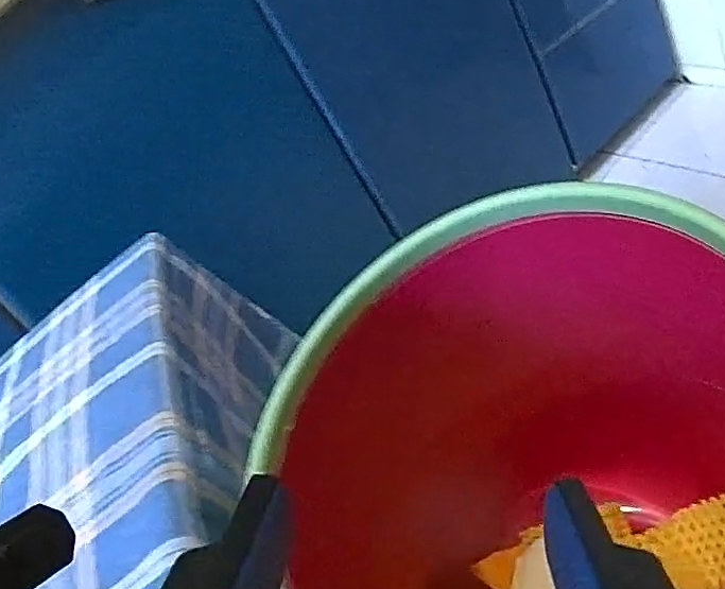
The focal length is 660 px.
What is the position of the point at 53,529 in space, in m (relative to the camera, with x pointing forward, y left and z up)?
(0.157, 0.086, -0.063)

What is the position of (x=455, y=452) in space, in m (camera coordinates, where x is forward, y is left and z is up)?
(0.378, -0.055, -0.094)

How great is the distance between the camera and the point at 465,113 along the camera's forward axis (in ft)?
3.193

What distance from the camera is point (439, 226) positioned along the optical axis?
32.5 cm

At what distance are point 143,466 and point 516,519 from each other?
0.880 ft

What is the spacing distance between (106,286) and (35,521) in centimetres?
34.9

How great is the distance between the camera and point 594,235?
301 mm

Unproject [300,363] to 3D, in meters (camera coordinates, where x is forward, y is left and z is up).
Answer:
(0.309, 0.030, -0.033)

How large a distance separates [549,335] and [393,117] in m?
0.626

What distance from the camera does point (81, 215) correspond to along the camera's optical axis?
71.6 cm

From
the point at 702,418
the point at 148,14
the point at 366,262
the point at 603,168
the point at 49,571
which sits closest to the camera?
the point at 49,571

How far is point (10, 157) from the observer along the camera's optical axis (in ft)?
2.130

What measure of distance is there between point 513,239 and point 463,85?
27.77 inches

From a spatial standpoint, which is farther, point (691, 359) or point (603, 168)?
point (603, 168)

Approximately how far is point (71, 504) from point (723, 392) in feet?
1.115

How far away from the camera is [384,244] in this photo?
0.969 meters

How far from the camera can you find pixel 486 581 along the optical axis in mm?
390

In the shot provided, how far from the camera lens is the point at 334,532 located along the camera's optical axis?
297 mm

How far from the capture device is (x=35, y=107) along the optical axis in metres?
0.650

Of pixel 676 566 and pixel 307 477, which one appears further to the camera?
pixel 676 566

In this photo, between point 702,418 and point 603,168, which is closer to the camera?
point 702,418

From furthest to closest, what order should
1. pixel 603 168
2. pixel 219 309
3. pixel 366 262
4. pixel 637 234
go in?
pixel 603 168, pixel 366 262, pixel 219 309, pixel 637 234

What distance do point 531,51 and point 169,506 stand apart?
97.2 cm
